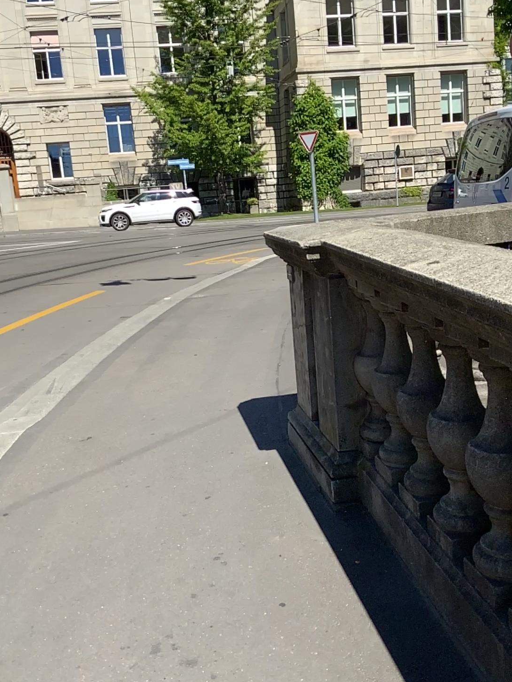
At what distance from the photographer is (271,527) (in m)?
2.89

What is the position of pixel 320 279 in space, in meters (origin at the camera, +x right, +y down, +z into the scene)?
(0.25, -0.24, 2.89)

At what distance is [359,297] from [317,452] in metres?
0.89

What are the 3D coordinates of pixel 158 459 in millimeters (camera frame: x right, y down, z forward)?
(-469, 572, 3641)

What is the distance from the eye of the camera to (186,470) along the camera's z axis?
3.50m

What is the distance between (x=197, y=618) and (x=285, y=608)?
28cm

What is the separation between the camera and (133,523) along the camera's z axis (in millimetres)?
3013

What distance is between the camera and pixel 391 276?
85.3 inches

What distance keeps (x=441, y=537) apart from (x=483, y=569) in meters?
0.26

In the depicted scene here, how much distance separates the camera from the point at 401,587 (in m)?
2.37

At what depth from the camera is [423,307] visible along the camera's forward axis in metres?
2.08

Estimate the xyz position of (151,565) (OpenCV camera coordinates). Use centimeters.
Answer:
(-37, 80, 268)

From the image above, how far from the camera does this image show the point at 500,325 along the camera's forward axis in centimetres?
154

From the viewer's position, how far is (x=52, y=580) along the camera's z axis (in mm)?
2663

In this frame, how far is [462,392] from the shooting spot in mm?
2097
